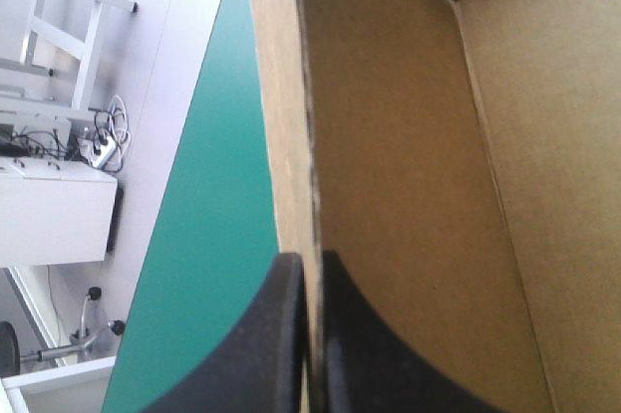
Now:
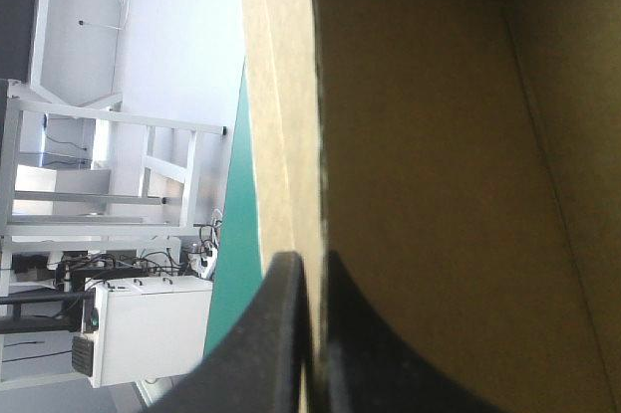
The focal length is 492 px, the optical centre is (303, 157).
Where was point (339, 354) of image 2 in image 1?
on the gripper
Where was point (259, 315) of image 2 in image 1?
on the gripper
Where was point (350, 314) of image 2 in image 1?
on the gripper
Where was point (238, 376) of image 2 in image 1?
on the gripper
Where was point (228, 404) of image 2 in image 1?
on the gripper
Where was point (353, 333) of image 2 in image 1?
on the gripper
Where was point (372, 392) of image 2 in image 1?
on the gripper
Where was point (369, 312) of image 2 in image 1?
on the gripper
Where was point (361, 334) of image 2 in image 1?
on the gripper
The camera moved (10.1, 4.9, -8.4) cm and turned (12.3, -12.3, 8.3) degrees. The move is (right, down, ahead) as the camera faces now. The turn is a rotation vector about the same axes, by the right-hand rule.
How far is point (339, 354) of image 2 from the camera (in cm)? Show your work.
Same point in image 1: it moves with the camera, so can't triangulate
Depth by eye ≈ 7.5 cm
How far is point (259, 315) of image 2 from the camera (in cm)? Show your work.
Same point in image 1: it moves with the camera, so can't triangulate
Depth by eye ≈ 8.7 cm
